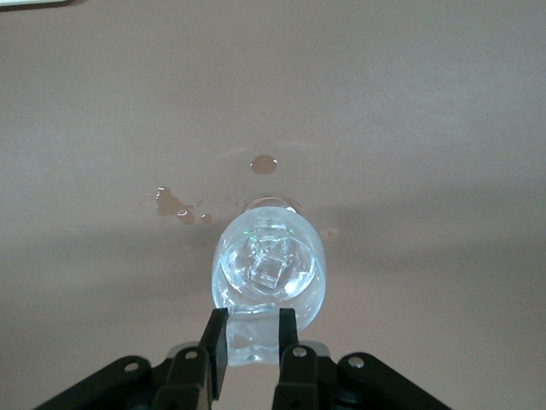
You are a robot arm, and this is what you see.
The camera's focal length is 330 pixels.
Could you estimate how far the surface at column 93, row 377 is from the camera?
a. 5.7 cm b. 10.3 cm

b

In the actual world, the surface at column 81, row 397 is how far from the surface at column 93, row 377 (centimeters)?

1.0 cm.

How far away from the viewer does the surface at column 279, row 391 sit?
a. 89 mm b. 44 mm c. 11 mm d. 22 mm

a

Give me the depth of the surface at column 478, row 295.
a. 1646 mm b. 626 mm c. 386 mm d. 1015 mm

c

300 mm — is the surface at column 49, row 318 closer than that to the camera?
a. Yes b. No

b

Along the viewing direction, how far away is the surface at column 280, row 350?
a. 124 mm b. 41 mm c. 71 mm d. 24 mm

a

